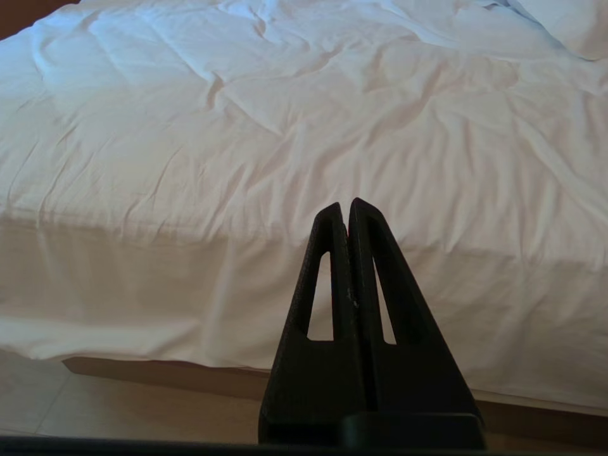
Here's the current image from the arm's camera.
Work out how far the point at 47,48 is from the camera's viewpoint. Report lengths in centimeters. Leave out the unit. 75.0
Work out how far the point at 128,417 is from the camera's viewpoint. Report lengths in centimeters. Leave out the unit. 83.9
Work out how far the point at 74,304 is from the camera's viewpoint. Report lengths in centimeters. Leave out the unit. 58.2
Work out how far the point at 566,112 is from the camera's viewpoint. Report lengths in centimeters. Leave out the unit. 52.4
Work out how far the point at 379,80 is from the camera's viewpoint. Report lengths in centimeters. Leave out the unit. 61.6
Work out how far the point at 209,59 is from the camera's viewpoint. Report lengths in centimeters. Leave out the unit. 70.3
